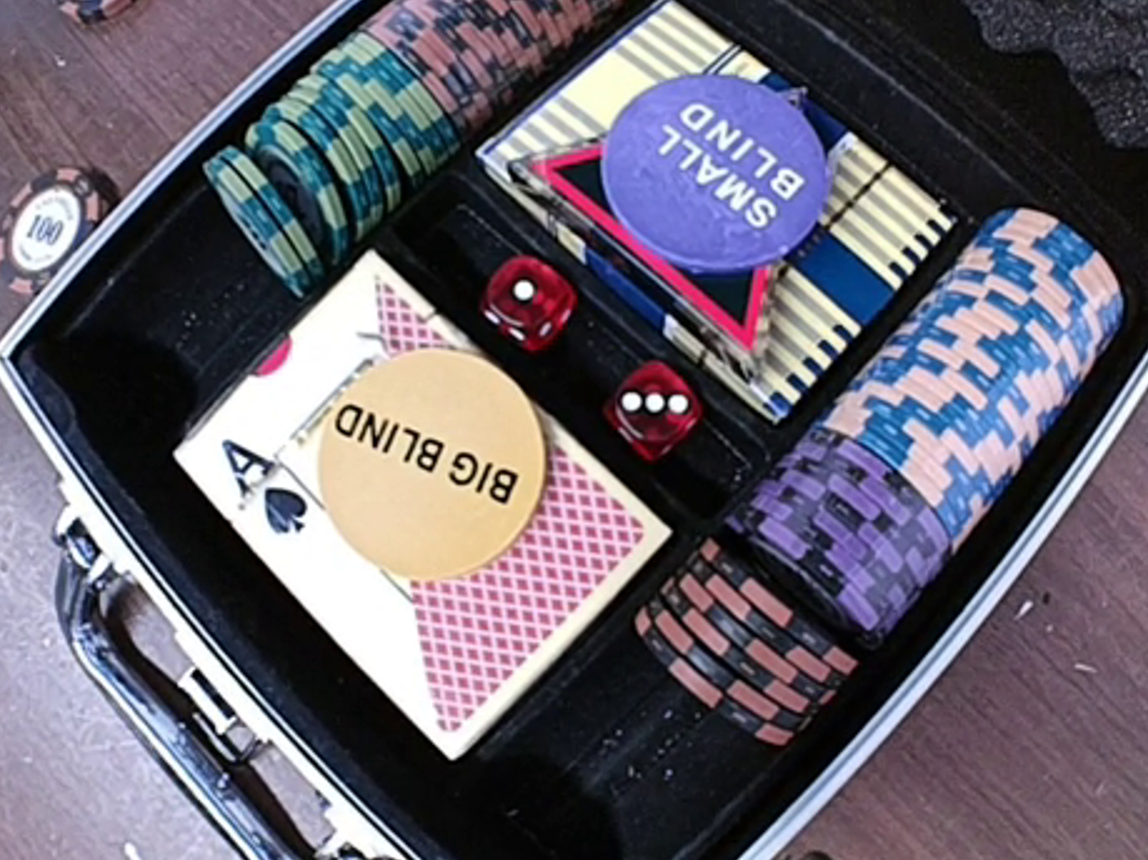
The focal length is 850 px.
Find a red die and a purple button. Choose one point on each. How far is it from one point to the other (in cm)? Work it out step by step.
Red die: pixel (654, 411), depth: about 17.6 cm
Purple button: pixel (714, 163), depth: about 16.5 cm
Difference across the image: about 5.2 cm
Depth difference = 17.6 - 16.5 = 1.1 cm
Distance = sqrt(difference across the image^2 + depth difference^2) = sqrt(5.2^2 + 1.1^2) = 5.3 cm
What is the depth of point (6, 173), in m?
0.22
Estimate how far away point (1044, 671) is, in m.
0.18
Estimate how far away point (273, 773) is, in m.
0.18
